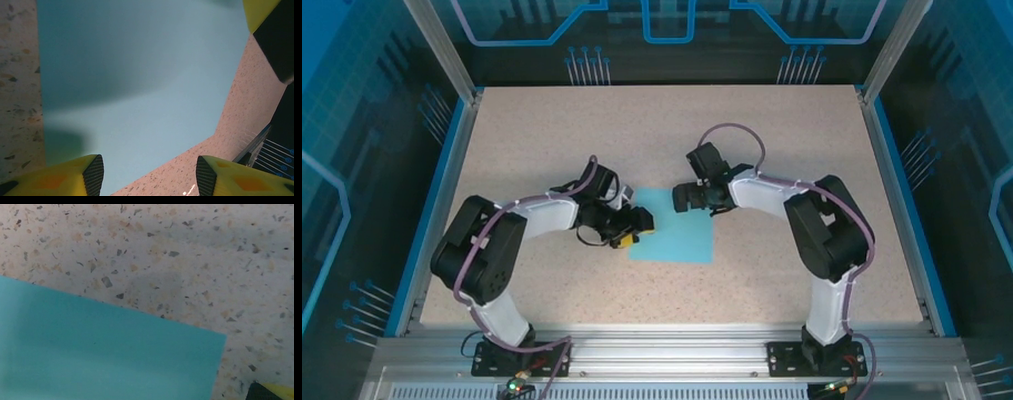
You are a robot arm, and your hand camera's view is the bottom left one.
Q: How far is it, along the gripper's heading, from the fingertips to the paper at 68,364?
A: ~16 millimetres
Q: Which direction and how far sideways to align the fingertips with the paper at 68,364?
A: left by 21 millimetres
